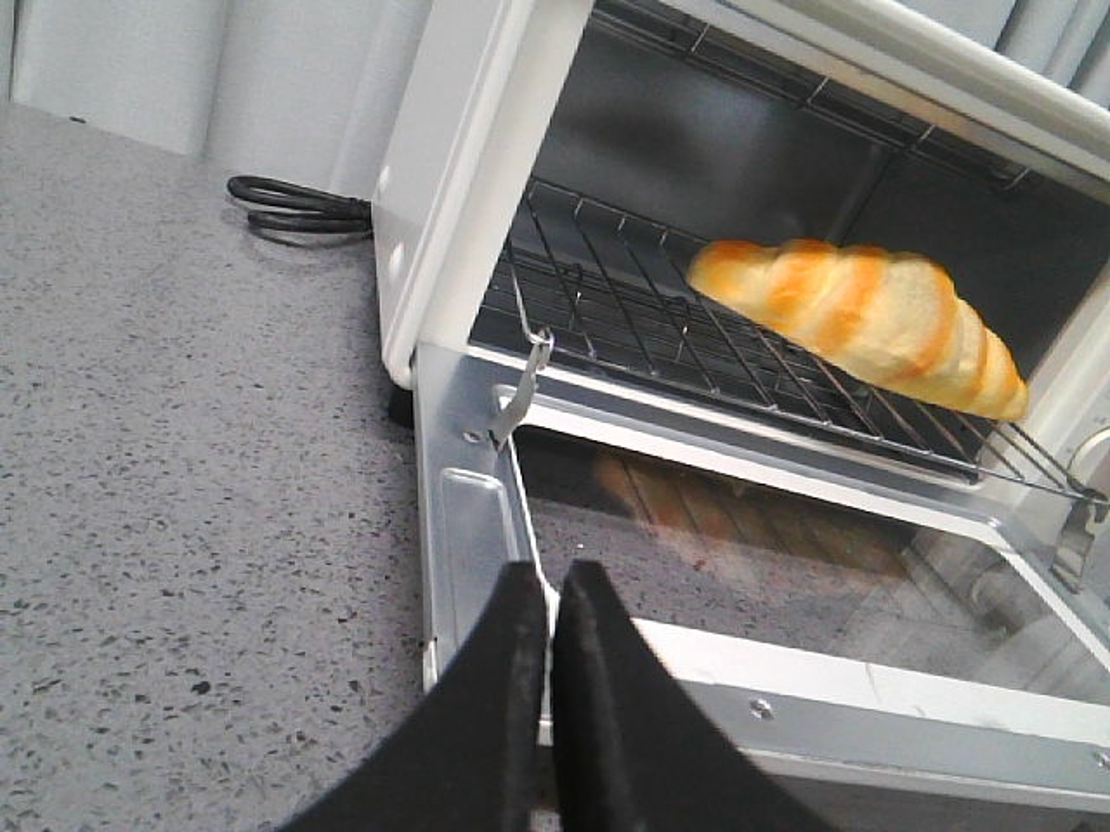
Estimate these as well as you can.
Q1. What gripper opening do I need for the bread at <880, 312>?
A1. 2.0 inches

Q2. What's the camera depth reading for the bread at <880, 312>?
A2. 13.2 inches

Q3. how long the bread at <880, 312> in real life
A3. 5.4 inches

